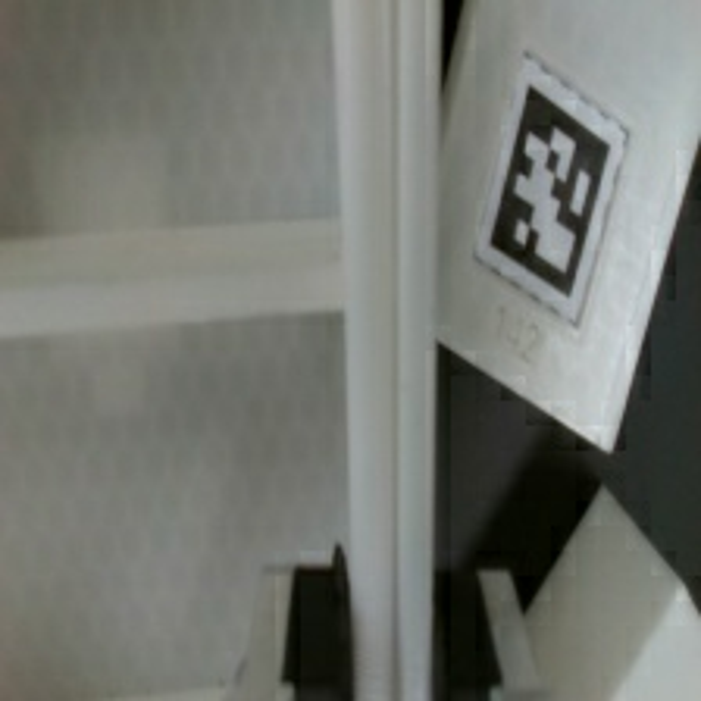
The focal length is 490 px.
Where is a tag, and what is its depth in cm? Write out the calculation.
Position in the image: (574, 129)
Edges: (444, 218), (675, 226)
Size in pixels = sqrt((675 - 444)^2 + (226 - 218)^2) = 231 px
Physical size ≈ 5.6 cm
Distance = focal length * physical size / size in pixels = 490 * 5.6 / 231 = 11.9 cm
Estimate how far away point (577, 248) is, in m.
0.12
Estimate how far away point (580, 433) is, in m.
0.12
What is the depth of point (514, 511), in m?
0.13
